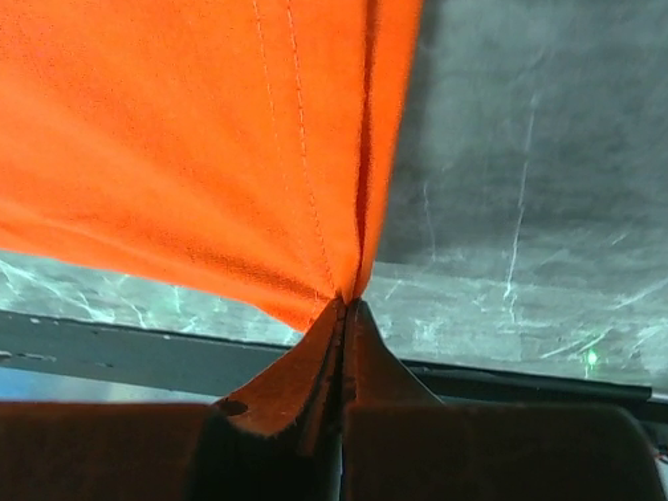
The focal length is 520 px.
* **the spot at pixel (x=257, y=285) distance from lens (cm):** 17.3
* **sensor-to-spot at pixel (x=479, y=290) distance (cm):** 16.8
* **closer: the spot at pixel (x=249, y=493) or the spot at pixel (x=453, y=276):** spot at pixel (x=249, y=493)
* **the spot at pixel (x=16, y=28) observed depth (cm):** 10.2
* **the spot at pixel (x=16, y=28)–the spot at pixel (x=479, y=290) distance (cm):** 13.8
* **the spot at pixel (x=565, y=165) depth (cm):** 10.9
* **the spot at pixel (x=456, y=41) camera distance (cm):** 8.7
